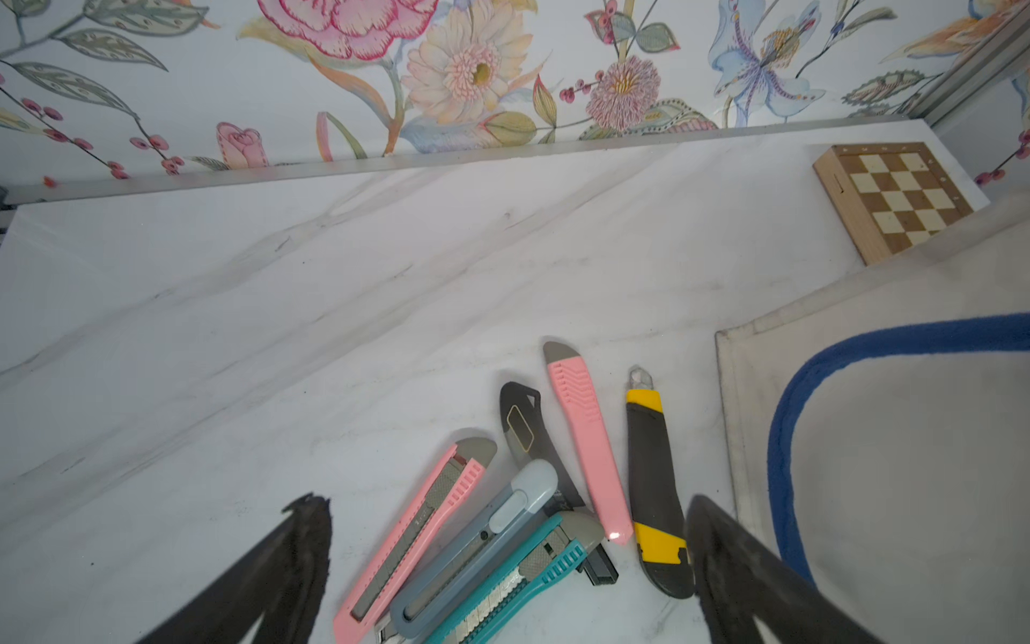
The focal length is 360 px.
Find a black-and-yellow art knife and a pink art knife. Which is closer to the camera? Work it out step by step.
Black-and-yellow art knife: pixel (656, 508), depth ≈ 28.3 cm
Pink art knife: pixel (566, 367), depth ≈ 32.3 cm
Compare the depths: 28.3 < 32.3
Closer to the camera: black-and-yellow art knife
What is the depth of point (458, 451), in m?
0.292
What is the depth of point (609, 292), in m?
0.370
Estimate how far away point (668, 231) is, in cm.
40.3
